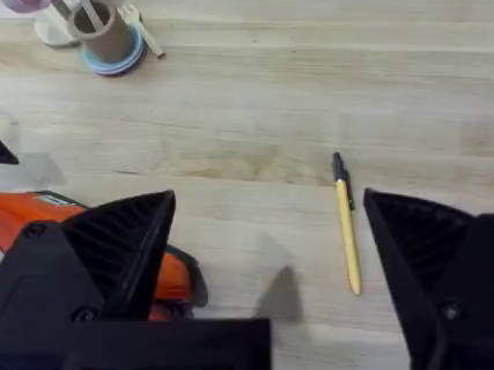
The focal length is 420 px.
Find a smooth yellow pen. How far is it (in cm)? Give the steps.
Location: (345, 201)
Opposite edges: (338, 152), (358, 294)
Size in the image = √((358 − 338)² + (294 − 152)²) = 143 px
True size ≈ 14.6 cm
Depth = focal length × true size ÷ size in the image = 420 × 14.6 ÷ 143 = 42.9 cm
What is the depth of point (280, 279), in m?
0.412
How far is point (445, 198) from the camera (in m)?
0.425
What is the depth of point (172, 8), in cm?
58.4
